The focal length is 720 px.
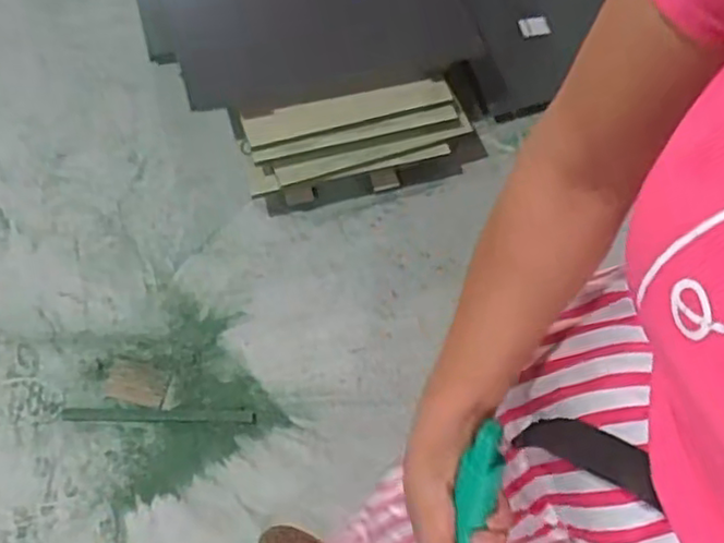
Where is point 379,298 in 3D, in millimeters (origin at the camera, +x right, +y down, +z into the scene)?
(34, 50, 1346)

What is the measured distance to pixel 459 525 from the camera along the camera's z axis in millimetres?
491

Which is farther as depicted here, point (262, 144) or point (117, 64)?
point (117, 64)

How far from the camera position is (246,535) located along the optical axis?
45.34 inches

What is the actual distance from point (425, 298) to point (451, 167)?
1.031 feet

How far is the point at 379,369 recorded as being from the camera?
125.2cm

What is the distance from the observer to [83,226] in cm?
134.5

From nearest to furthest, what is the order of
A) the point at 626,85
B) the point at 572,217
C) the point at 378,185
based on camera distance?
the point at 626,85, the point at 572,217, the point at 378,185

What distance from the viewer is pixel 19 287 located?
129.8 centimetres

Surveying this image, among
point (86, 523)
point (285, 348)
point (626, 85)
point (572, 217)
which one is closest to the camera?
point (626, 85)

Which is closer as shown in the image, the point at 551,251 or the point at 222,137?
the point at 551,251

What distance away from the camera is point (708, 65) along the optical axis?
0.26 m

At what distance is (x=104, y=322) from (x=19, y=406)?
19.4 centimetres

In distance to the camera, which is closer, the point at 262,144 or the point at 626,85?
the point at 626,85

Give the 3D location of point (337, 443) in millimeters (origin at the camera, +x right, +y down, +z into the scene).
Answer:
(-42, 291, 1214)

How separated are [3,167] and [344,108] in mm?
657

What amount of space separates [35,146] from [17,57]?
0.28 metres

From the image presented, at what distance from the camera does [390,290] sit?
135.8cm

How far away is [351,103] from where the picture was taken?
131.9 centimetres

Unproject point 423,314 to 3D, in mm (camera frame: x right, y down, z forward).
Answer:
(114, 80, 1326)

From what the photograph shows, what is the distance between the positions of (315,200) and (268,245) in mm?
127

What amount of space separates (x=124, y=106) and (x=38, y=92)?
0.23m

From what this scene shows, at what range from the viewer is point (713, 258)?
20.4 cm
